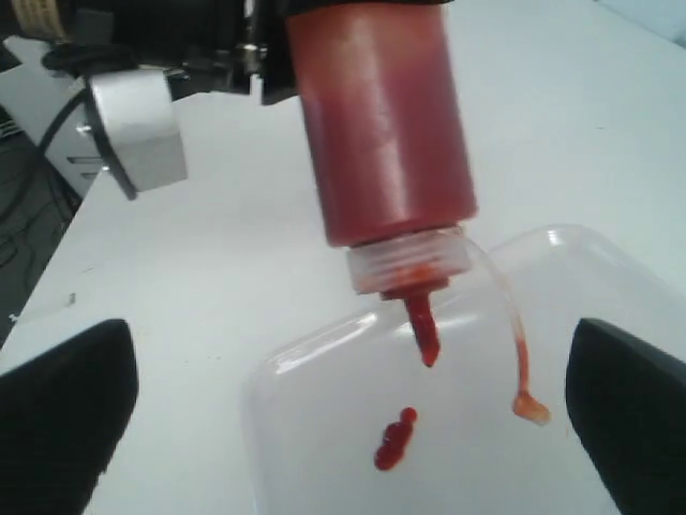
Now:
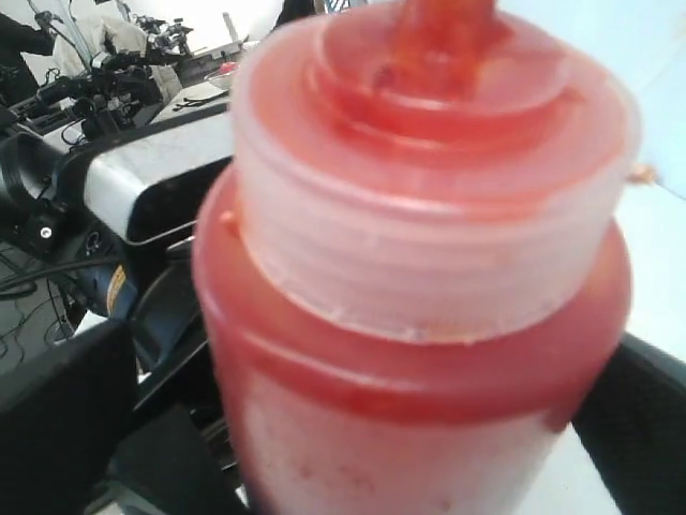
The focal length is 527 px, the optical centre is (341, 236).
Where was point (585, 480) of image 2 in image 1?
hidden
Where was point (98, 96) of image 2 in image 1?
out of view
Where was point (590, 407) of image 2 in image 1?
on the gripper
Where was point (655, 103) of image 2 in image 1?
out of view
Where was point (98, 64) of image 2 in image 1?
out of view
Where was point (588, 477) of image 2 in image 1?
hidden
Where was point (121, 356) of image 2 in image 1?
on the gripper
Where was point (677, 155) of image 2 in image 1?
out of view
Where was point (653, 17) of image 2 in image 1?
out of view
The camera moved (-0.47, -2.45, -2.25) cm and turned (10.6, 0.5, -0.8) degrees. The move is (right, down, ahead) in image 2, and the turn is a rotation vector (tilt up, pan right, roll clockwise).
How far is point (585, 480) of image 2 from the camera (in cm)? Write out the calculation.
Same point in image 1: hidden, so can't triangulate
Depth by eye ≈ 32.1 cm
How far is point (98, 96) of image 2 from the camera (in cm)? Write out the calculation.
Same point in image 1: out of view, so can't triangulate
Depth by eye ≈ 110.9 cm
